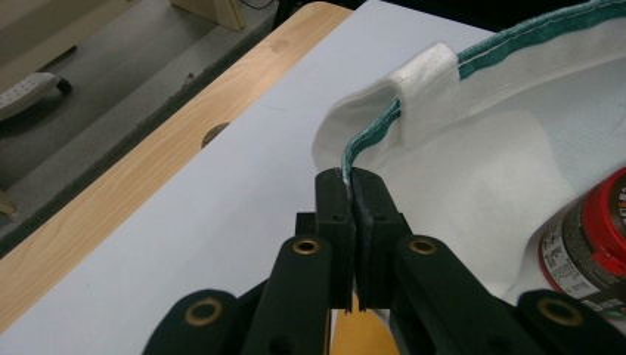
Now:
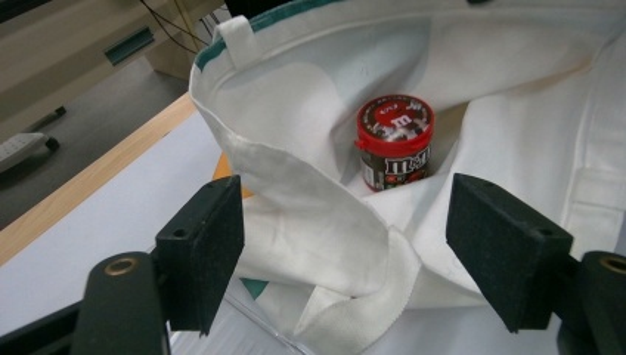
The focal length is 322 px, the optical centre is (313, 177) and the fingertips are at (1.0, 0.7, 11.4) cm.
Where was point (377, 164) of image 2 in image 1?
[618, 291]
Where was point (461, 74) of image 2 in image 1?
out of view
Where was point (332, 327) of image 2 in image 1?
out of view
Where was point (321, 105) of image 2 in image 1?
[517, 179]
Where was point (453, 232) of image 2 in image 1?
out of view
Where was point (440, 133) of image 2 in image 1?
out of view
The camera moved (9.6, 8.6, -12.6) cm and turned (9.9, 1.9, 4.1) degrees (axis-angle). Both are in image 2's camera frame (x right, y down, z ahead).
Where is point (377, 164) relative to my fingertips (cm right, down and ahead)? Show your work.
Match in image 1: (618, 291)
Lens distortion: small
Without the rotation = (618, 291) rotated by (-9.9, -1.9, -4.1) degrees = (629, 330)
Shift in x = 629 - 377 = 252 px
Pixels from centre = 629 - 313 = 316 px
Depth = (focal length * move right - pixels from centre * move ahead) / shift = (322 * 9.6 - 316 * (-12.6)) / 252 = (3091.2 - (-3981.6)) / 252 = 7072.8 / 252 = 28.1 cm
Right of the camera = (x - centre x) * depth / focal length = (377 - 313) * 28.1 / 322 = 5.6 cm
Down from the camera = (y - centre y) * depth / focal length = (164 - 177) * 28.1 / 322 = -1.1 cm
From the fingertips = (right, down, depth) - fingertips = (5.6, -1.1, 28.1) - (1.0, 0.7, 11.4) = (4.6, -1.8, 16.7) cm
Between the fingers? no
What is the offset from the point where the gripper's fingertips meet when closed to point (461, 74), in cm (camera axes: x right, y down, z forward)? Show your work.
Match in image 1: out of view, so can't triangulate
Estimated depth ~ 29.1 cm
Right of the camera ~ 13.5 cm
Down from the camera ~ -9.4 cm
From the fingertips = (right, down, depth) - fingertips = (13.5, -9.4, 29.1) - (1.0, 0.7, 11.4) = (12.5, -10.1, 17.7) cm
Between the fingers? no
